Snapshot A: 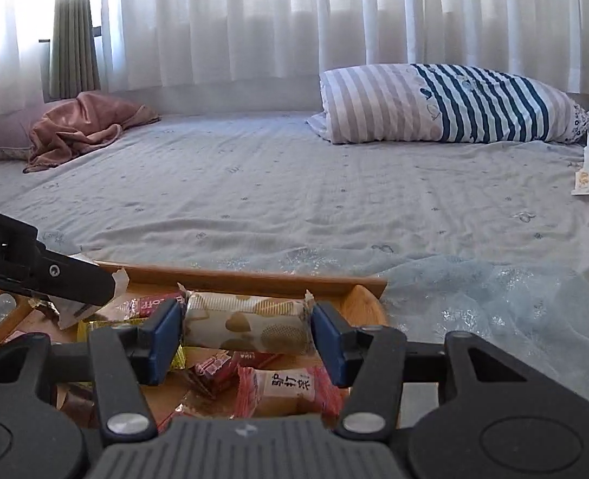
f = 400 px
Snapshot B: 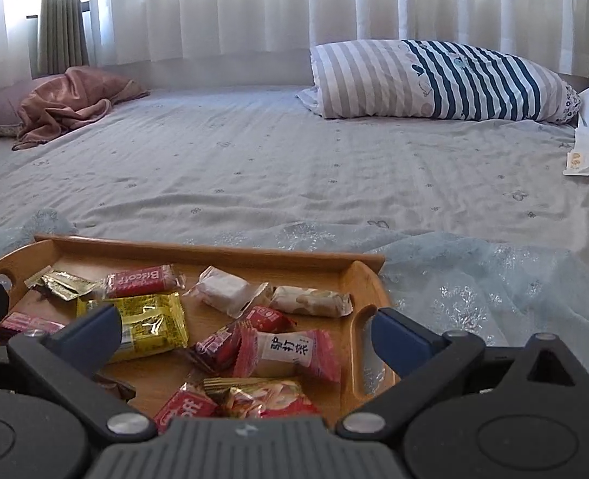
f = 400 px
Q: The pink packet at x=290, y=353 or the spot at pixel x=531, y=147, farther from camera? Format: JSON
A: {"value": "spot at pixel x=531, y=147"}
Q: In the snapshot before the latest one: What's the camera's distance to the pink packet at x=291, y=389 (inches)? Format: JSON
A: {"value_in": 9.2}
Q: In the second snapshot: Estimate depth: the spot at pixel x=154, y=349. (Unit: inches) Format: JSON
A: {"value_in": 10.4}
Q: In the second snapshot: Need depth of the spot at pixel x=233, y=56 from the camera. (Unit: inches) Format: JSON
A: {"value_in": 56.6}
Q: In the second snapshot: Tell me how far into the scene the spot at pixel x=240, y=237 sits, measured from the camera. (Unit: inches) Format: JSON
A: {"value_in": 17.2}
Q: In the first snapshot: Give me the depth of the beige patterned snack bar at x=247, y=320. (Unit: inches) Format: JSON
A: {"value_in": 5.4}
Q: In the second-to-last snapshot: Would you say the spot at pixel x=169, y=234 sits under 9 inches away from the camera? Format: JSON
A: {"value": false}
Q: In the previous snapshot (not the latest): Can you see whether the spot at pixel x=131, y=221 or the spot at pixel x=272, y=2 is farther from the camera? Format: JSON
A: {"value": "spot at pixel x=272, y=2"}
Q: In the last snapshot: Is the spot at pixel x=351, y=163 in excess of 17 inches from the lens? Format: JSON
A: {"value": true}
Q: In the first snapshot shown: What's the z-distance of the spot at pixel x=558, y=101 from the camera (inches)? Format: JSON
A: {"value_in": 39.0}
